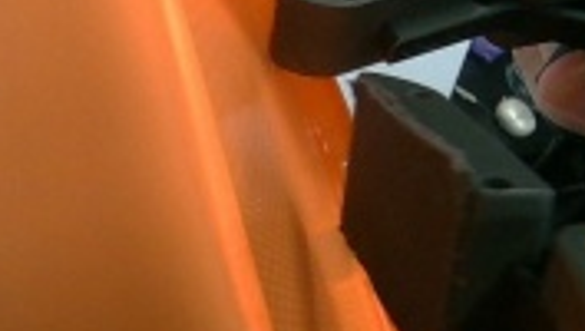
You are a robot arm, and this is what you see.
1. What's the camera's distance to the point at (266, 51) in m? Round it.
Around 0.14 meters.
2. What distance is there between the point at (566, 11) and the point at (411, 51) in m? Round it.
Around 0.03 meters.
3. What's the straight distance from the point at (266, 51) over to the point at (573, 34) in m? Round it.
Around 0.06 meters.
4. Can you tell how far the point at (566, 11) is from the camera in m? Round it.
Around 0.14 meters.
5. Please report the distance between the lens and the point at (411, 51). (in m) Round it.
Around 0.14 meters.
